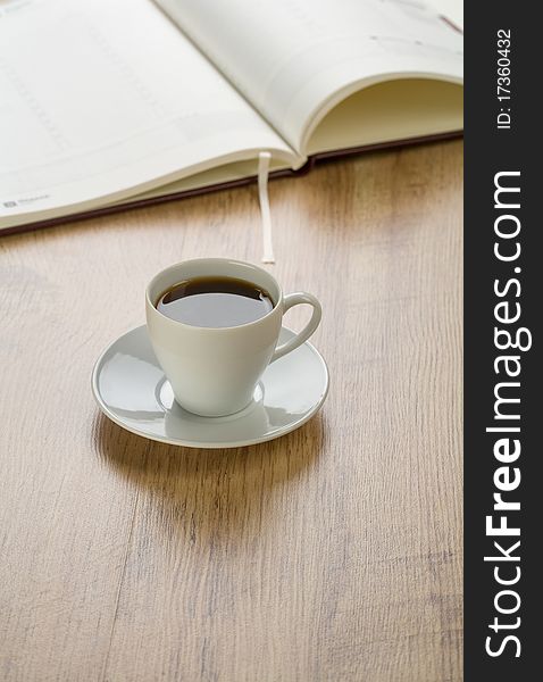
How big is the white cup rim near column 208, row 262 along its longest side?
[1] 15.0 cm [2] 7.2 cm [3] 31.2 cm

2

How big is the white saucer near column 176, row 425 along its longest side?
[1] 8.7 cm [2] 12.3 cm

2

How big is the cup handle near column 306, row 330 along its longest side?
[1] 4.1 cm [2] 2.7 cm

1

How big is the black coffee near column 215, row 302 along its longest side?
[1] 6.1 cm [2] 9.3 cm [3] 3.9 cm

1

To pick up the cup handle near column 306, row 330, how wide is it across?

1.9 cm

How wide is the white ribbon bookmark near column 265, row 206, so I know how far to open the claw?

0.5 cm

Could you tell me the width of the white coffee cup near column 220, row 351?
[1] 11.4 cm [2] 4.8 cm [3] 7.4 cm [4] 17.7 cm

3

